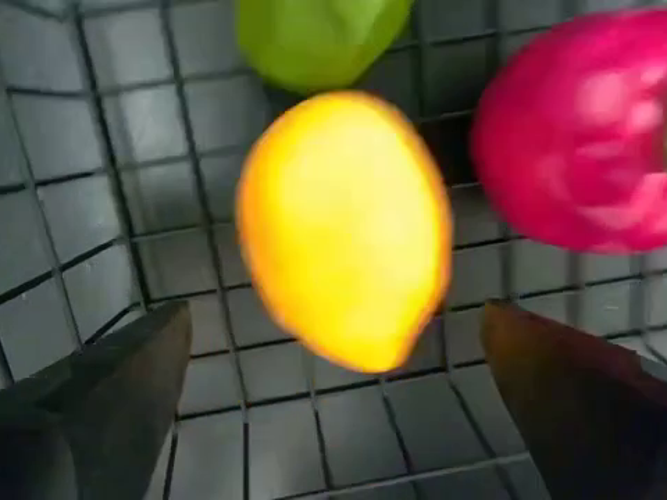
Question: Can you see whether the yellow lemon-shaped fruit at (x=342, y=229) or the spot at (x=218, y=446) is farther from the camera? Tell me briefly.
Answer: The spot at (x=218, y=446) lies farther out.

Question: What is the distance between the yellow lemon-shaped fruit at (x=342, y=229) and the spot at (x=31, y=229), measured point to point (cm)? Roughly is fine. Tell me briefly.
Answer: I'd say 12 centimeters.

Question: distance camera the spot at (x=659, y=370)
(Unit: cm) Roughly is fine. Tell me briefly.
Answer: Roughly 7 centimeters from the viewpoint.

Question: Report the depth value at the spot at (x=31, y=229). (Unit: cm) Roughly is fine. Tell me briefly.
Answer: I'd estimate 16 centimeters.

